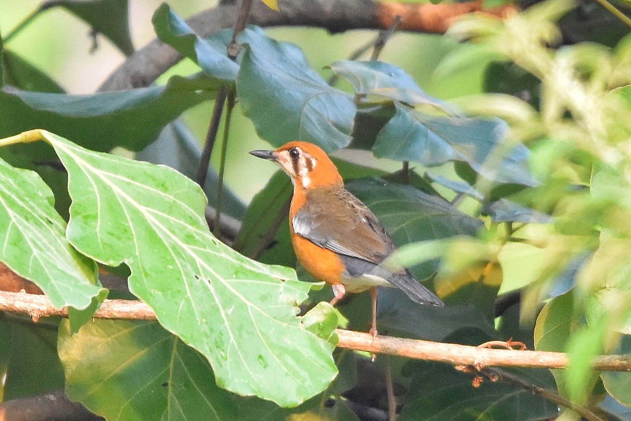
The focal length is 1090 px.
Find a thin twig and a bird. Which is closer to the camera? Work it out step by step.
Thin twig: at (223, 163), depth ≈ 88.3 cm
Bird: at (338, 230), depth ≈ 97.4 cm
Depths: 88.3 < 97.4
Closer: thin twig
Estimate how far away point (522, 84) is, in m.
1.206
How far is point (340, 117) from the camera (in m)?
0.833
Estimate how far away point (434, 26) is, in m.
1.191
